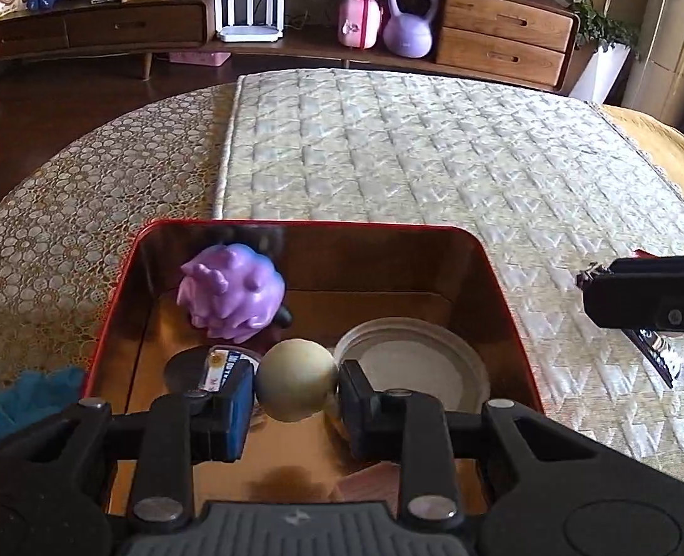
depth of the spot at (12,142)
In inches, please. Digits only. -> 50.5
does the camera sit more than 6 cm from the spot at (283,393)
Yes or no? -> Yes.
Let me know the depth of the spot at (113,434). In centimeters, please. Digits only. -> 8.5
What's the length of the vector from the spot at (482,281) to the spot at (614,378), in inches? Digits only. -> 5.0
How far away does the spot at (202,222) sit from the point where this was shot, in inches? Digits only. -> 9.2
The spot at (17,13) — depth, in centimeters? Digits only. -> 135.5
